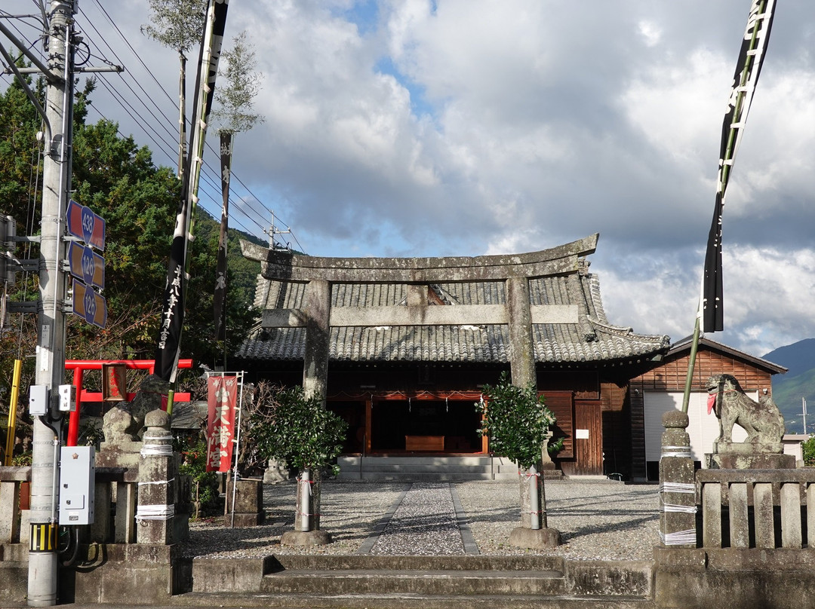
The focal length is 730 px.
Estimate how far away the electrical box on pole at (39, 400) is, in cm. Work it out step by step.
Edge pixels: (39, 384), (39, 416)
Physical span ≈ 32.5 cm
Apparent span = 416 - 384 = 32 px
Distance from the camera = focal length · physical span / apparent span = 730 · 32.5 / 32 = 741.4 cm
